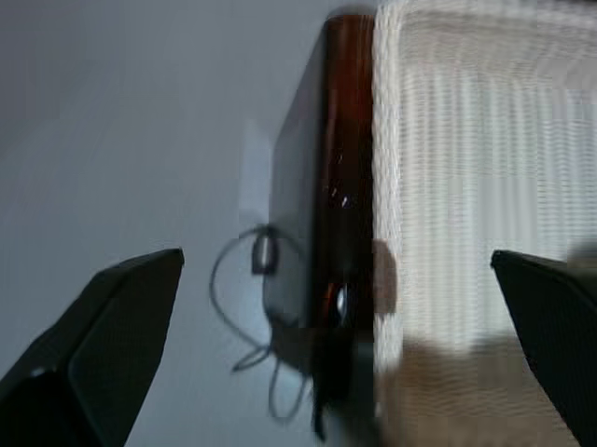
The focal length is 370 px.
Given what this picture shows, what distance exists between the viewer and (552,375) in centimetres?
8.2

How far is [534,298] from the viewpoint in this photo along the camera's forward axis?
86 mm

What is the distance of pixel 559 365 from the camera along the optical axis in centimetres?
8.0

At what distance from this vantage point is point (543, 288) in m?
0.083

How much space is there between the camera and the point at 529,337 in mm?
89

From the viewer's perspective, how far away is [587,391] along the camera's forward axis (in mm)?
74
